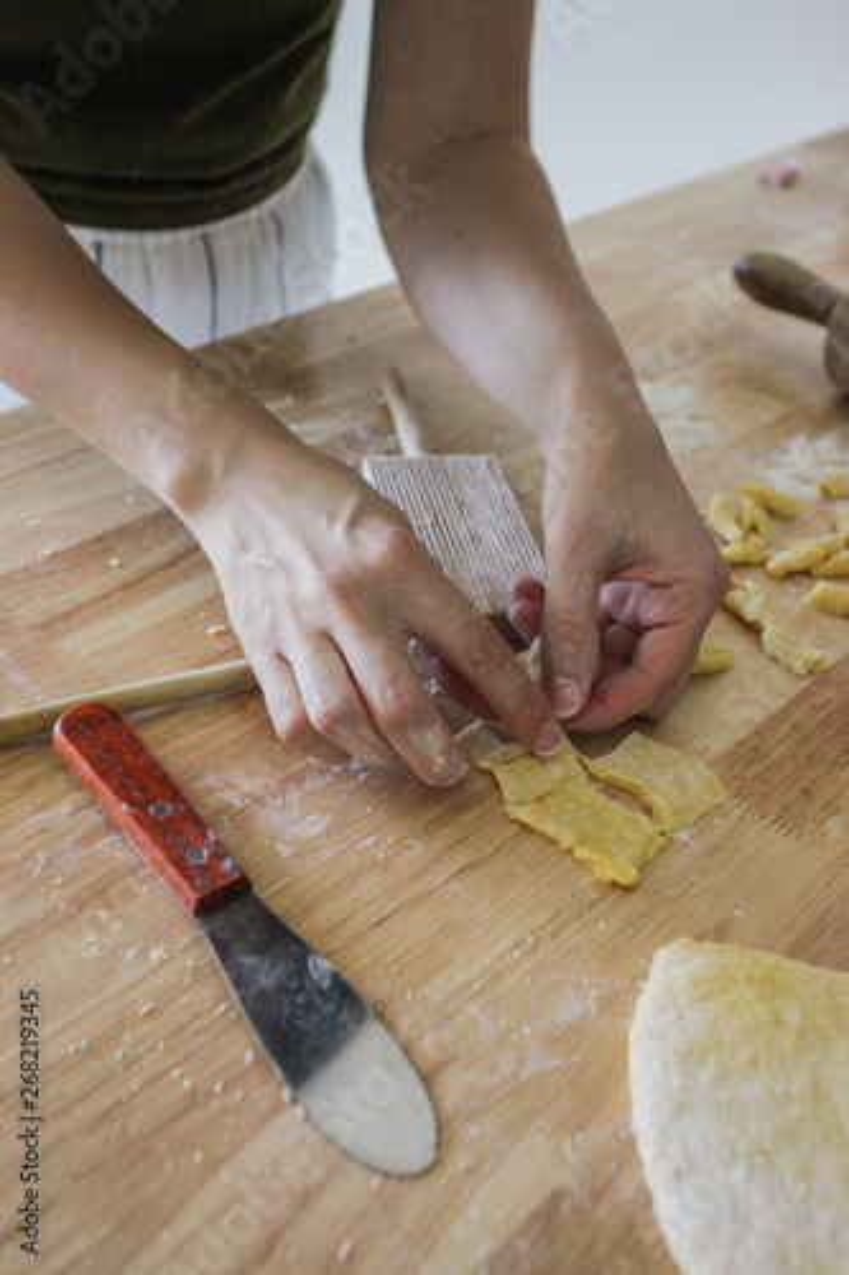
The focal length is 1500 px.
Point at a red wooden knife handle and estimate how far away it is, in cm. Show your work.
Pixel: (146, 807)
Opposite edges: (70, 710), (225, 901)
Apparent size = √((225 − 70)² + (901 − 710)²) = 246 px
Real size ≈ 8.8 cm
Distance = focal length × real size ÷ apparent size = 1500 × 8.8 ÷ 246 = 53.7 cm
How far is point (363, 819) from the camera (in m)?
0.56
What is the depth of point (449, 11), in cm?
70.5
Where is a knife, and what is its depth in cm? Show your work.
Pixel: (258, 957)
Opposite edges: (75, 707), (421, 1171)
Apparent size = √((421 − 75)² + (1171 − 707)²) = 579 px
Real size ≈ 19.0 cm
Distance = focal length × real size ÷ apparent size = 1500 × 19.0 ÷ 579 = 49.2 cm
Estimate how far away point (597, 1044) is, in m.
0.50
